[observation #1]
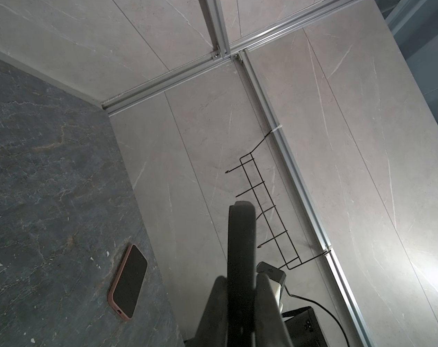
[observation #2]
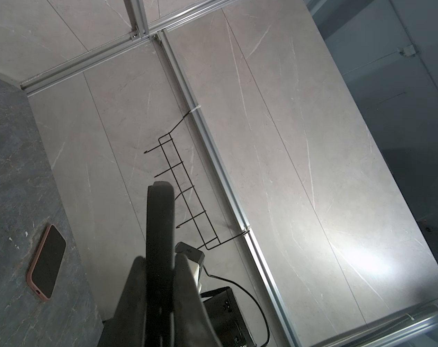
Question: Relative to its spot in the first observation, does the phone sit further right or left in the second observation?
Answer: left

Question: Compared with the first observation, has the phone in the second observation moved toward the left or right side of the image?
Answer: left

